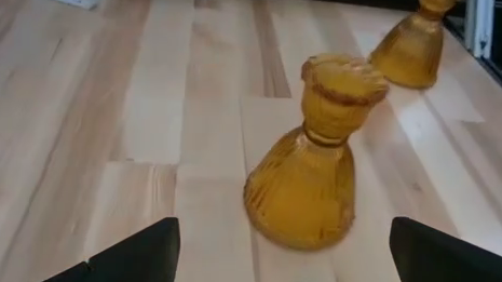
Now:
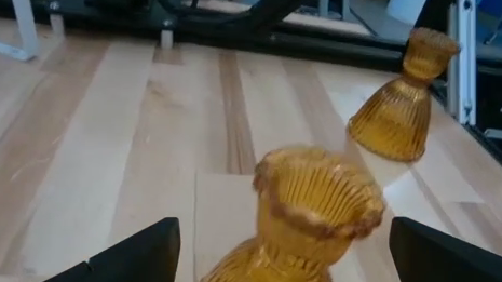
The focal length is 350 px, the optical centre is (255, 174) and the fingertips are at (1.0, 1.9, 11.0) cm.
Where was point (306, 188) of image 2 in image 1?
[336, 79]
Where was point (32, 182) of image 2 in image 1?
[118, 101]
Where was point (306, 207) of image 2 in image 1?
[337, 87]
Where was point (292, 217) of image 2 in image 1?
[326, 91]
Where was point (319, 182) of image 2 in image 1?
[346, 76]
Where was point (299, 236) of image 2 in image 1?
[331, 103]
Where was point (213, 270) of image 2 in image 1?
[263, 159]
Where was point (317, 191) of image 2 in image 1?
[345, 81]
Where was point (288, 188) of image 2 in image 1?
[324, 78]
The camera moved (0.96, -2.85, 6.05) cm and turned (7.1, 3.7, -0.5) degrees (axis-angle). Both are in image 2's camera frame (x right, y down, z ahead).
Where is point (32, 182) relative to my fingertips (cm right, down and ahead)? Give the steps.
In image 1: (118, 101)
Lens distortion: small
With the camera's turn undone = (118, 101) rotated by (-7.1, -3.7, 0.5) degrees = (94, 143)
Disparity in x = 94 - 32 = 62 px
Pixels from centre = 94 - 255 = -161 px
Depth = (focal length × move right - pixels from centre × move ahead) / disparity = (350 × 0.96 - (-161) × 6.05) / 62 = (336 - (-974.05)) / 62 = 1310.05 / 62 = 21.1 cm
Right of the camera ≈ -13.6 cm
Down from the camera ≈ 0.4 cm
Offset = (right, down, depth) - fingertips = (-13.6, 0.4, 21.1) - (1.0, 1.9, 11.0) = (-14.6, -1.5, 10.1) cm
Would the fingertips close on that exact spot? no
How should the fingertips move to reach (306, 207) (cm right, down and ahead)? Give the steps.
In image 1: (337, 87)
Lens distortion: small
With the camera's turn undone = (337, 87) rotated by (-7.1, -3.7, 0.5) degrees = (312, 133)
Disparity in y = 133 - 207 = -74 px
Pixels from centre = 133 - 174 = -41 px
Depth = (focal length × move down - pixels from centre × move ahead) / disparity = (350 × (-2.85) - (-41) × 6.05) / (-74) = (-997.5 - (-248.05)) / (-74) = -749.45 / (-74) = 10.1 cm
Right of the camera = (x - centre x) × depth / focal length = (306 - 255) × 10.1 / 350 = 1.5 cm
Down from the camera = (y - centre y) × depth / focal length = (207 - 174) × 10.1 / 350 = 1.0 cm
Offset = (right, down, depth) - fingertips = (1.5, 1.0, 10.1) - (1.0, 1.9, 11.0) = (0.5, -0.9, -0.9) cm
Would the fingertips close on that exact spot? maybe
